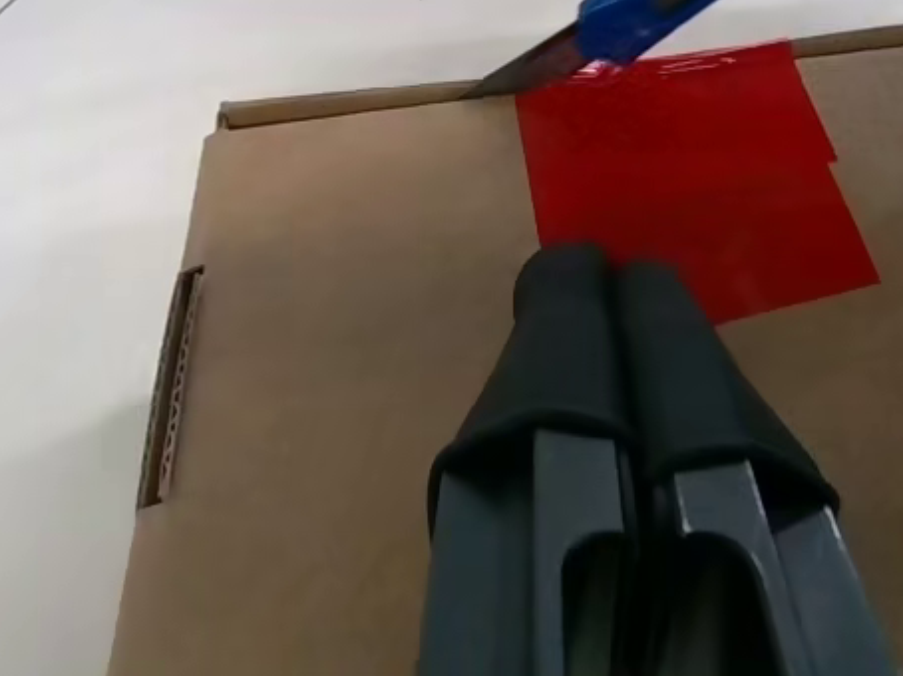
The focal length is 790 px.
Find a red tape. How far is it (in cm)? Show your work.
Location: (697, 177)
Edges: (537, 226), (835, 152)
Size in the image = sqrt((835 - 537)**2 + (226 - 152)**2) = 307 px
True size ~ 4.9 cm
Depth = focal length * true size / size in the image = 790 * 4.9 / 307 = 12.6 cm
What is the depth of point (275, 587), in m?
0.090
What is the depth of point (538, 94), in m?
0.134
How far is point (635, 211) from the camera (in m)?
0.121
